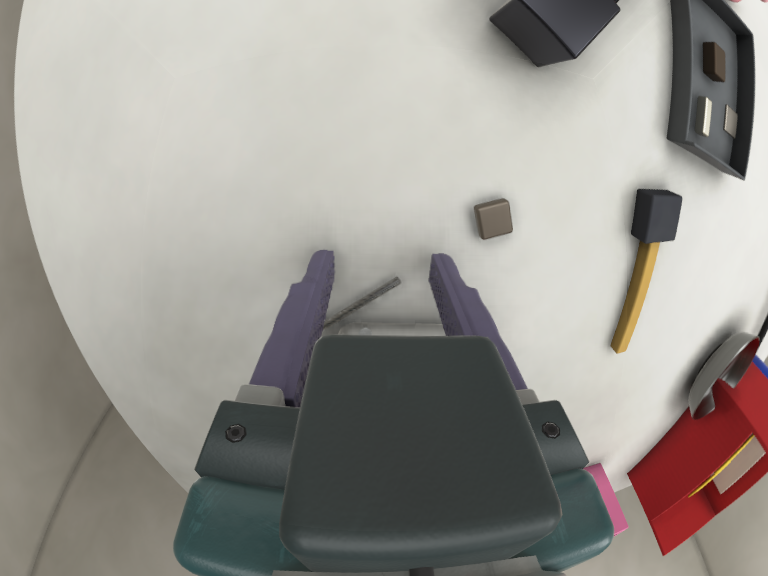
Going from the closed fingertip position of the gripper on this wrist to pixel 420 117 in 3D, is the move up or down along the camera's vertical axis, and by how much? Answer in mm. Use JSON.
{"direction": "up", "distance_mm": 74}

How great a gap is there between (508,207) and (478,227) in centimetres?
2.0

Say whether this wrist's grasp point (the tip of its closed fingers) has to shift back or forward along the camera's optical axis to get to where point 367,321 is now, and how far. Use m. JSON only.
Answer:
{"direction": "forward", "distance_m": 0.032}

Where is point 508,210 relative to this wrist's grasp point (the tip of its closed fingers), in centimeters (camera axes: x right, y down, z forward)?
(6.9, -3.0, -1.1)

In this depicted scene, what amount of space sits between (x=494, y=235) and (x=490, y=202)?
0.061 ft

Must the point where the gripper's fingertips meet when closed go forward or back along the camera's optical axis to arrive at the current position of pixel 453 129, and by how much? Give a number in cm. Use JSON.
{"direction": "back", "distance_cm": 2.6}

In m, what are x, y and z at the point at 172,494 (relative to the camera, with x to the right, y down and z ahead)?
(-0.951, 0.929, 0.943)

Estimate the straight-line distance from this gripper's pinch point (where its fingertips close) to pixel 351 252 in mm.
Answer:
21

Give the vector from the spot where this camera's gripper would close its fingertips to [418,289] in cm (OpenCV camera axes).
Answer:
(2.2, 1.3, 2.1)

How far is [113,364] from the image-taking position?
224 mm

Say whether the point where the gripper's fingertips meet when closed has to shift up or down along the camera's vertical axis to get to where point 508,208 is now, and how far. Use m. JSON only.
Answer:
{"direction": "up", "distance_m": 0.031}

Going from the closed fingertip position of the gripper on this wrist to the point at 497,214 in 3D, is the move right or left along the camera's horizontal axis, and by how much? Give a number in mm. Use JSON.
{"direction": "right", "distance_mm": 63}

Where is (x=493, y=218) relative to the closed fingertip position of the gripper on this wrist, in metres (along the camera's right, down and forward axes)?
(0.061, -0.026, -0.009)

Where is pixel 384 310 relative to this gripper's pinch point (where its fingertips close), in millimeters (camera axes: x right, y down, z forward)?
(1, 27, 28)

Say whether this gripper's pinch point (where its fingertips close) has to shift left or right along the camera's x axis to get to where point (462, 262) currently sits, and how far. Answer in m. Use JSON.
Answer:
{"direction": "right", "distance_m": 0.048}

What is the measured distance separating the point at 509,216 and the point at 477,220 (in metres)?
0.02

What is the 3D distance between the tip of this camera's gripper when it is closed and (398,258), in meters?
0.01

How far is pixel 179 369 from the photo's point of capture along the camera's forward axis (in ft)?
0.73

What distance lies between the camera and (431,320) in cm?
20.2

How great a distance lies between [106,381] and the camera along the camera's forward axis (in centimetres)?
23.9
